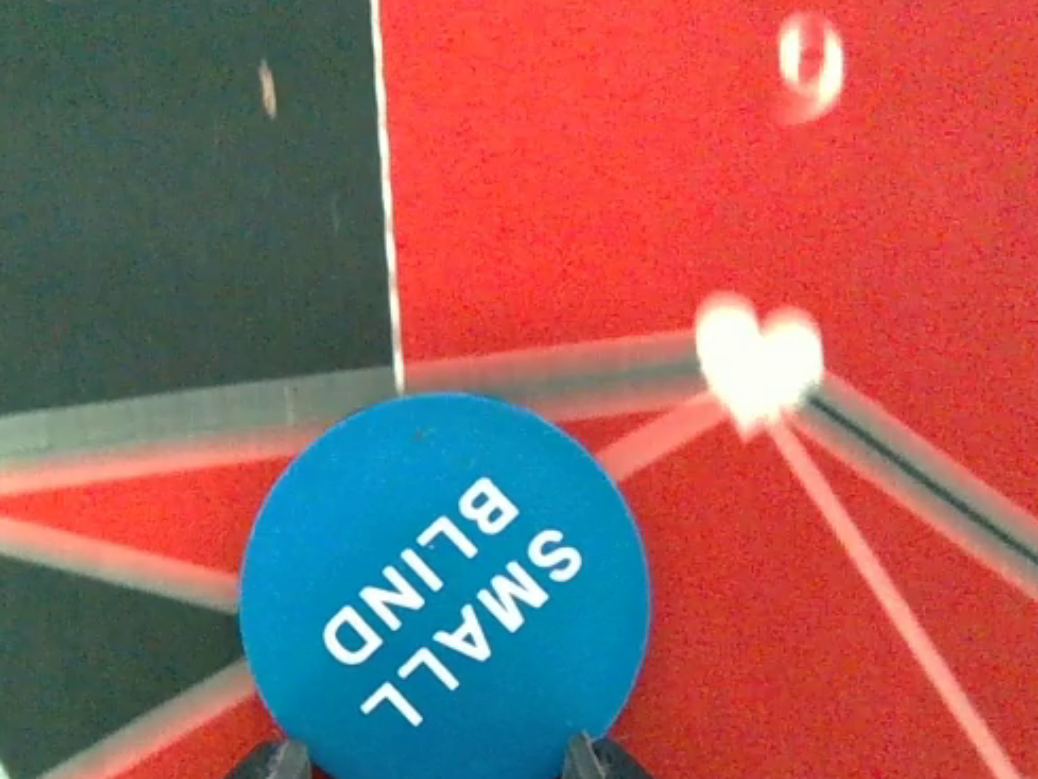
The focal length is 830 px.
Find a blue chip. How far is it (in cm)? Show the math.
Location: (446, 578)
Endpoints: (296, 737), (595, 463)
Size in pixels = √((595 - 296)² + (737 - 463)²) = 406 px
True size ≈ 4.7 cm
Depth = focal length · true size / size in pixels = 830 · 4.7 / 406 = 9.6 cm
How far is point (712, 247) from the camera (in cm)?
10.8
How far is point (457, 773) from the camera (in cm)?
9.3
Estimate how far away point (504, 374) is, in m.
0.104
